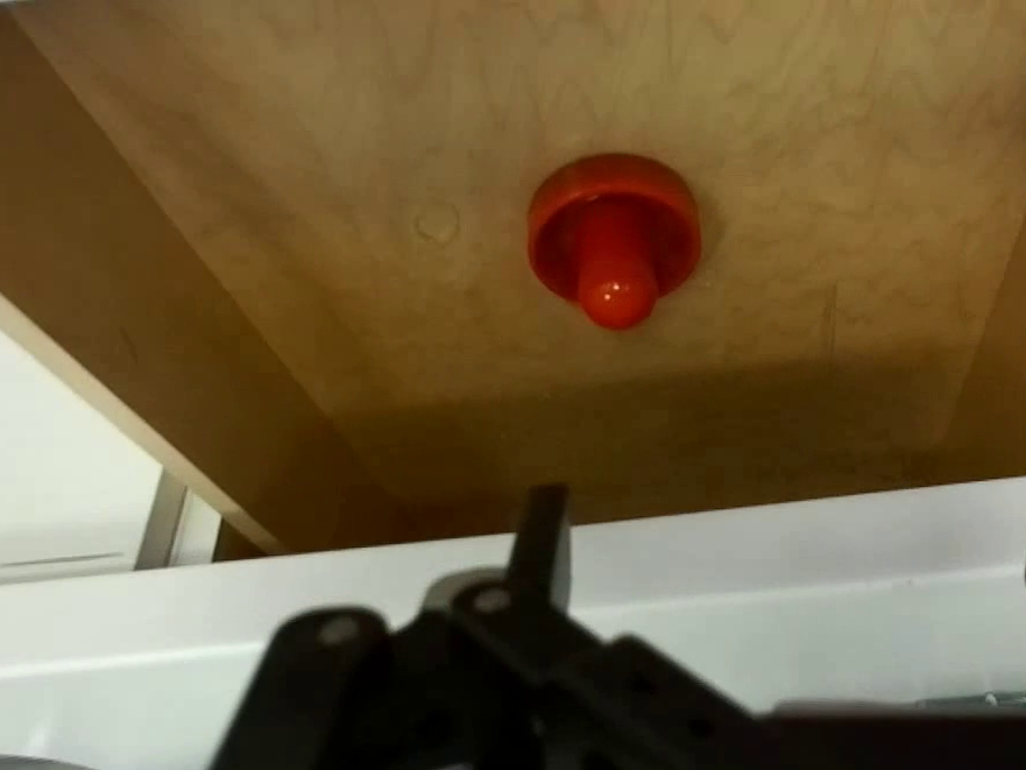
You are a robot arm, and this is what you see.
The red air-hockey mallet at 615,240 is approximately 8 centimetres in width.
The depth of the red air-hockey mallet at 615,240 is 35 centimetres.
